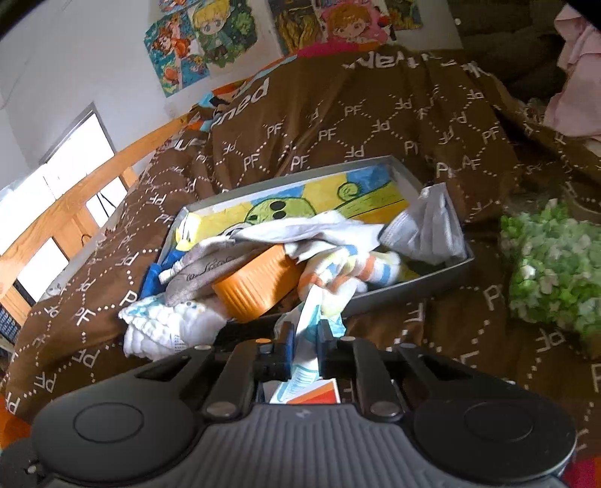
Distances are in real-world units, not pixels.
### Please give distance of the point at (126, 134) from the point at (354, 110). Roughly is fine.
130 cm

### How far does the point at (85, 169) sit from the point at (481, 126)? Roughly is fine.
202 cm

### Where along the depth axis is the point at (85, 169), counting from the camera? Roughly is fine.
133 cm

### Need the camera-distance difference: the point at (354, 110) minus the point at (257, 228). Roughly is fine.
22 cm

### Find the difference in distance from the camera, the point at (481, 126) versus the point at (264, 363). Roughly is fine.
28 cm

### dist the point at (353, 423) to the point at (264, 363)? Roughly is fine.
4 cm

### between the point at (353, 423) and the point at (126, 134) which is further from camera
the point at (126, 134)

